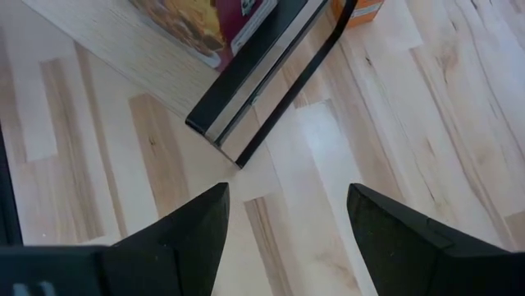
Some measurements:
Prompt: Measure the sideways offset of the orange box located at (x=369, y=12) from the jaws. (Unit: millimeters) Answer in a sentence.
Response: The left-right offset of the orange box located at (x=369, y=12) with respect to the end effector is 108 millimeters right.

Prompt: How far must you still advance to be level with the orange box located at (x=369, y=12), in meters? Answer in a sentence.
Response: Looking down the gripper's axis, the fingertips are behind the orange box located at (x=369, y=12) by 0.244 meters.

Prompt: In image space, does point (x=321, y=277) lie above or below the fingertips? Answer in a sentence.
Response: In the frame, point (x=321, y=277) is below the fingertips.

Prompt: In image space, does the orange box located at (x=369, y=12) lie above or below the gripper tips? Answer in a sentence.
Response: In the picture, the orange box located at (x=369, y=12) is above the gripper tips.

